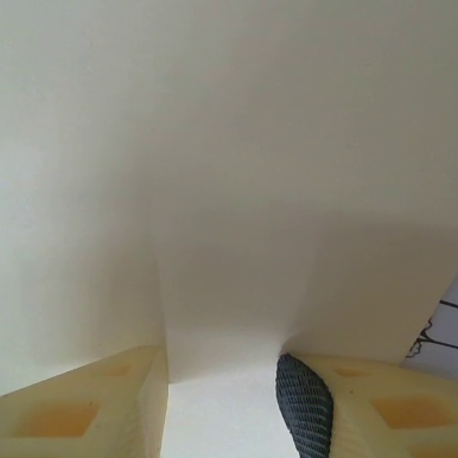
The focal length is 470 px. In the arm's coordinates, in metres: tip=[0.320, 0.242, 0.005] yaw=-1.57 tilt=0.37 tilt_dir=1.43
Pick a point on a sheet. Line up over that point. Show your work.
Sheet: at (205, 140)
Where the gripper would land: (238, 364)
Error right in the image: about -0.005 m
Error up in the image: about 0.047 m
Image right, in the arm's axes = (cos(yaw), sin(yaw)) = (cos(-1.57), sin(-1.57)) = (0.001, -1.000)
Image up, in the arm's axes = (-sin(yaw), cos(yaw)) = (1.000, 0.001)
Move = error right * image right + error up * image up = -0.005 * (0.001, -1.000) + 0.047 * (1.000, 0.001) = (0.047, 0.005) m
Goal = tip + move = (0.320, 0.242) + (0.047, 0.005) = (0.367, 0.247) m
Length of the move = sqrt(0.047^2 + 0.005^2) = 0.047 m
Lined up to begin with (within 0.02 m)? 0.047 >= 0.02, so no
